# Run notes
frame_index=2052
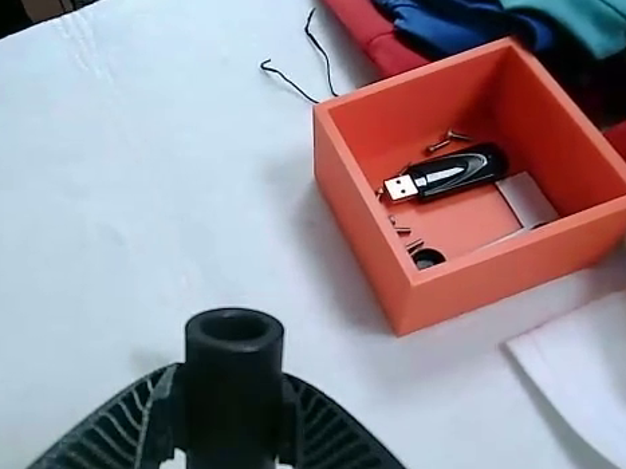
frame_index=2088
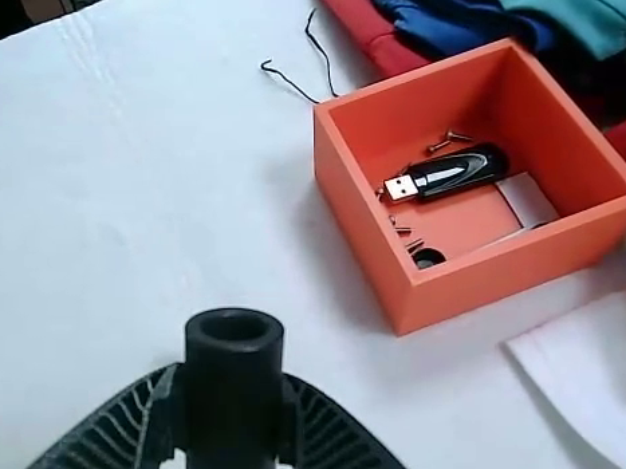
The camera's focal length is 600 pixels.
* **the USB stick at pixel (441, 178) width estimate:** 2 centimeters
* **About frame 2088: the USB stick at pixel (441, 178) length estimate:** 6 centimeters
